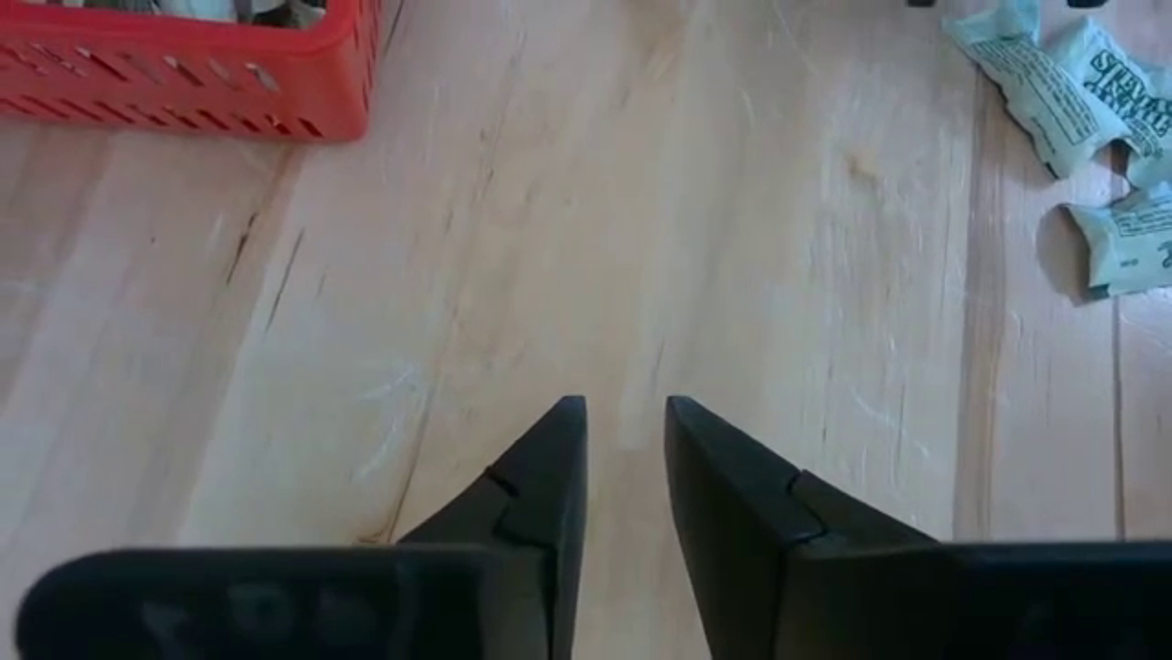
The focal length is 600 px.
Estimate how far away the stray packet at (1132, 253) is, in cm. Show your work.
Real size ≈ 2.5 cm
Opposite edges: (1120, 202), (1141, 290)
Size in pixels = √((1141 - 1120)² + (290 - 202)²) = 90 px
Depth = focal length × real size / size in pixels = 600 × 2.5 / 90 = 16.7 cm
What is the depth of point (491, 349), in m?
0.144
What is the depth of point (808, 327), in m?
0.153
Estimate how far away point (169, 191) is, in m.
0.144
